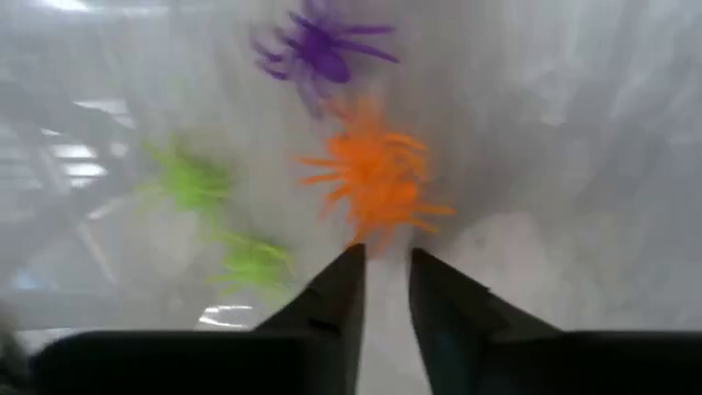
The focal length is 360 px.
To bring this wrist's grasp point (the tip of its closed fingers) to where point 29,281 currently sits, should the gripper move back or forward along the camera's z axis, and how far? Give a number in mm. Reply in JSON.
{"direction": "forward", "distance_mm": 28}

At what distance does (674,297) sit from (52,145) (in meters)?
0.184

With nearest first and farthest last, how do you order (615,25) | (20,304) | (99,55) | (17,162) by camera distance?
(615,25) < (99,55) < (17,162) < (20,304)

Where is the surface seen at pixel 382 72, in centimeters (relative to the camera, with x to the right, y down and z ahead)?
(0.5, -2.8, 8.1)

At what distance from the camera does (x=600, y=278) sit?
0.096 meters

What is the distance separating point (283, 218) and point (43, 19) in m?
0.079

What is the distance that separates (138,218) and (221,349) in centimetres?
9.8

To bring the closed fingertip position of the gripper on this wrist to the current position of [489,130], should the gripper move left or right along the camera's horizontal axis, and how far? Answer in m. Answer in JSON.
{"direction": "right", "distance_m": 0.020}

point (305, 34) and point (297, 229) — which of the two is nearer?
point (305, 34)

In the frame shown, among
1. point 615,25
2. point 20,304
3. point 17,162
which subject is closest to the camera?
point 615,25

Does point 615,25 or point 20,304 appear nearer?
point 615,25

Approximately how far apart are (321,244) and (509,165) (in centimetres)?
5.7

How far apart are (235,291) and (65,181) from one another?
64 millimetres

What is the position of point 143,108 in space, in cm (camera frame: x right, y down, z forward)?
(-5.8, -2.4, 9.5)

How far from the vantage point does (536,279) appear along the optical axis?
9.9 cm

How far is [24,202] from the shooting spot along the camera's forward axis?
0.388 ft

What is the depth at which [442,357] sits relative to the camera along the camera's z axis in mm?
72

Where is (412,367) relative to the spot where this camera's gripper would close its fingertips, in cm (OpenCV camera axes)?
(0.9, 4.3, 1.9)

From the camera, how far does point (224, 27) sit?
82 mm

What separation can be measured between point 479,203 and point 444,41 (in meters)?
0.040

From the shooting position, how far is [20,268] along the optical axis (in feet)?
0.439

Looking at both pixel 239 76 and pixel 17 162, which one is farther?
pixel 17 162

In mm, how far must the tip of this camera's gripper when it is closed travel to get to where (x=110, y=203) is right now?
92

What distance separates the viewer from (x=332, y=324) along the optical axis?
2.37 inches

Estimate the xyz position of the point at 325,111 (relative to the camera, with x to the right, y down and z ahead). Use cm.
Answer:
(-0.8, -2.1, 8.7)

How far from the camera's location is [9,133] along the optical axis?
106 mm

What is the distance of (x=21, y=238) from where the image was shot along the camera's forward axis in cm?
12.6
